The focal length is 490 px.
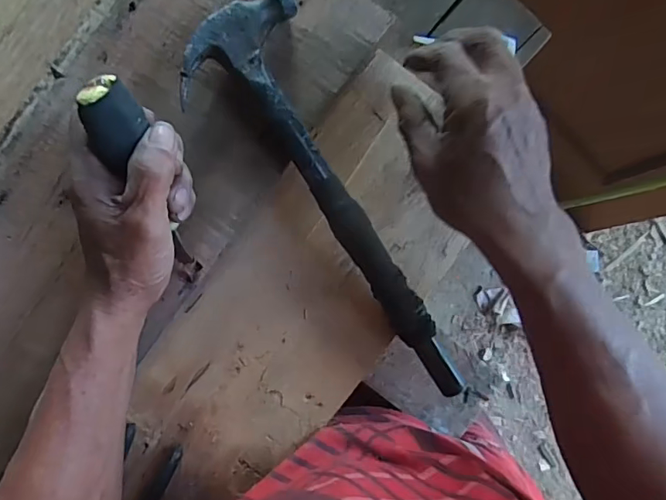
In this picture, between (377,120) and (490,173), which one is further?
(377,120)

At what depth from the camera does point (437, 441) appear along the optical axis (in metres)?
0.392

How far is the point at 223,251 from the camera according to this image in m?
0.379

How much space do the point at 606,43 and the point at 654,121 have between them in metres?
0.236

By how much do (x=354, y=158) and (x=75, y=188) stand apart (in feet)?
0.720

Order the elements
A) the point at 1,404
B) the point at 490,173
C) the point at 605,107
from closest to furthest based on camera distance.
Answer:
the point at 490,173, the point at 1,404, the point at 605,107

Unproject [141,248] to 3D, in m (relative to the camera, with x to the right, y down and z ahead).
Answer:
(-0.119, -0.001, 0.296)

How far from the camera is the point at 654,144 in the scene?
1194 millimetres

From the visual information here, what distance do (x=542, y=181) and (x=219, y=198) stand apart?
0.223 meters

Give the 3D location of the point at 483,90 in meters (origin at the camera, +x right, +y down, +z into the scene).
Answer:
(0.086, -0.091, 0.306)

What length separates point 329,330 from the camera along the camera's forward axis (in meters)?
0.408

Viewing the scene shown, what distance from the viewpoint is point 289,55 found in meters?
0.393

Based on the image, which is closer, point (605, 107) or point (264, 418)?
point (264, 418)

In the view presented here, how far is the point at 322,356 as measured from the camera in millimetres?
406

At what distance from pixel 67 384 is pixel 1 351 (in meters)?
0.112

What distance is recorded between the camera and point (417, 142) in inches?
13.58

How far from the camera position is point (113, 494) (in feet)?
1.036

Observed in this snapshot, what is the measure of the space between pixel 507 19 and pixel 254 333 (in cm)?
35.6

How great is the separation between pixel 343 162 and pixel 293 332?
147 mm

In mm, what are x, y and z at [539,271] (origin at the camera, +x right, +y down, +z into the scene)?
(121, 14, 305)

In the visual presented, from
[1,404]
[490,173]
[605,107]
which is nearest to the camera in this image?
[490,173]

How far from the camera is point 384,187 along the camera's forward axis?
42.1cm

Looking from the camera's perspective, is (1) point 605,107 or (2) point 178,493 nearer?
(2) point 178,493
